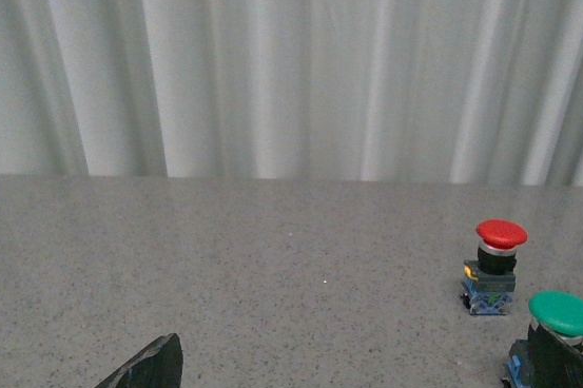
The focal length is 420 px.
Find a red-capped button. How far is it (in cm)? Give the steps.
Position in the image: (503, 235)
Endpoints: (479, 234), (526, 234)
Size in the image = 526 - 479 = 47 px
True size: about 3.6 cm
Depth = focal length * true size / size in the image = 420 * 3.6 / 47 = 32.2 cm
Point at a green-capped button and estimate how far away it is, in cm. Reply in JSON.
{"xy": [570, 316], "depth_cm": 24.0}
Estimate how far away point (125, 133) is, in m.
0.663
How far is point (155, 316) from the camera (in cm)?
35.8
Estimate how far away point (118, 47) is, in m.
0.610
